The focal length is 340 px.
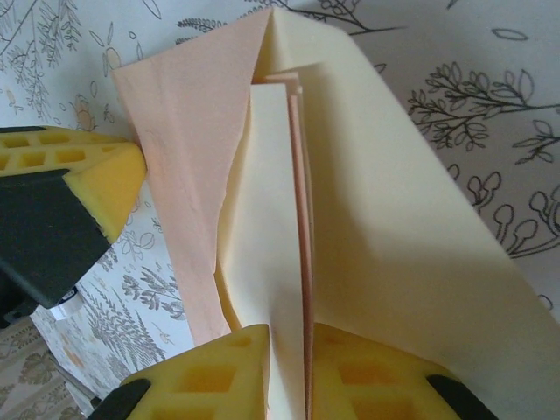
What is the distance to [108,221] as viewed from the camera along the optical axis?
131 mm

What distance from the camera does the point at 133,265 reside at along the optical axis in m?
0.210

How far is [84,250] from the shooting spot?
128mm

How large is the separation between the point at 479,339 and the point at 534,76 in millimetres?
54

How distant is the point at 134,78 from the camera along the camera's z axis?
0.130 metres

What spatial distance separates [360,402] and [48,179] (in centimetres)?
11.2

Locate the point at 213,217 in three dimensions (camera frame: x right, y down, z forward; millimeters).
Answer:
(-27, 3, 132)

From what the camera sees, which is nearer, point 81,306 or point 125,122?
point 125,122

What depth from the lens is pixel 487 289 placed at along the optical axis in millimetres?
71

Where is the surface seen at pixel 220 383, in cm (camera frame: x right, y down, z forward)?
(-1.3, 3.5, 6.9)

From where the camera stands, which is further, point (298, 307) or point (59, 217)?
point (59, 217)

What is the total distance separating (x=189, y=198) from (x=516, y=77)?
113 millimetres

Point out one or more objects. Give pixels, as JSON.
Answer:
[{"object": "letter", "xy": [263, 262]}]

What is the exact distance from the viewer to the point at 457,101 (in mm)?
70

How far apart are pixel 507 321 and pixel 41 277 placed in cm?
14.2

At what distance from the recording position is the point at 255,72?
0.302ft

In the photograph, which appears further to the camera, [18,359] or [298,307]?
[18,359]

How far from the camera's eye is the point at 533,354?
0.071 meters
